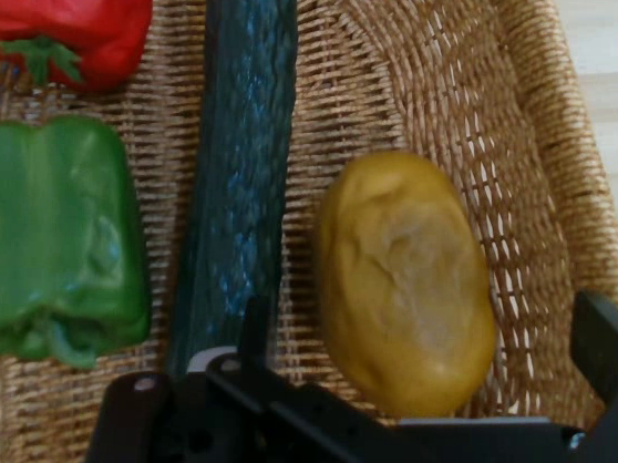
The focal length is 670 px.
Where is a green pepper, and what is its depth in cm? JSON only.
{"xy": [44, 253], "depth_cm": 21.2}
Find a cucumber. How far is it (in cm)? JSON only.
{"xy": [229, 258], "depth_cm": 22.9}
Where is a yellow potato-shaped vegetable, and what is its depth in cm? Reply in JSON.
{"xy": [409, 329], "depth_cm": 21.3}
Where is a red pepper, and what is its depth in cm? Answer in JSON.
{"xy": [52, 2], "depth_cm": 24.3}
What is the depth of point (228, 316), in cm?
22.5
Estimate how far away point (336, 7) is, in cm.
31.1
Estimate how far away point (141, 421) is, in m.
0.11
